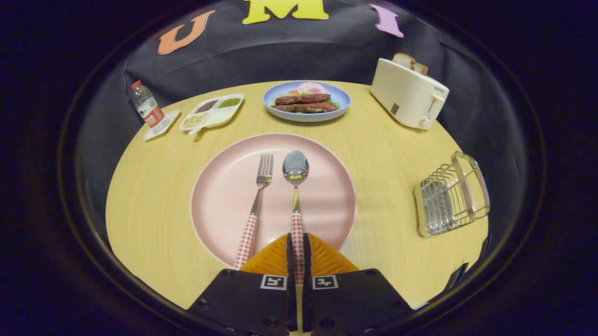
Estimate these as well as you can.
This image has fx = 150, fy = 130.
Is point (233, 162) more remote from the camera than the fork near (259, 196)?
Yes.
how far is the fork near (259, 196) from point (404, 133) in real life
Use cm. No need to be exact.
35 centimetres.
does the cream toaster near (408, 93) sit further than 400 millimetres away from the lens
No.
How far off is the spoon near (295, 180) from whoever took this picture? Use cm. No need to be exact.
19 centimetres.
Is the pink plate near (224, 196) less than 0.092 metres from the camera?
No.
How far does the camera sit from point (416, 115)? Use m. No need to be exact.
0.26 metres.
